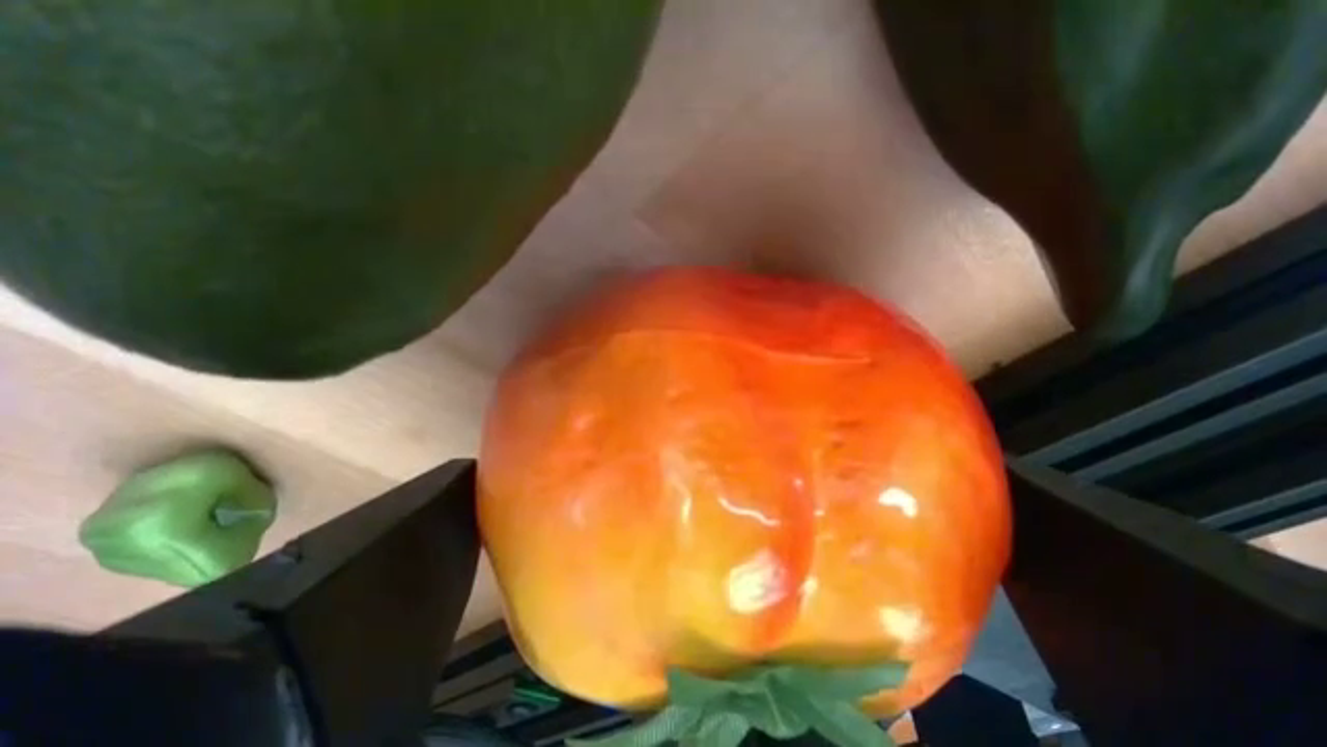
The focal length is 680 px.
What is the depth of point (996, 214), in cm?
11.2
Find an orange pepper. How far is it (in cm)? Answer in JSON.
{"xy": [741, 494], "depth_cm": 7.4}
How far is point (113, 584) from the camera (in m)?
0.197
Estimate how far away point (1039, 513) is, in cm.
8.9
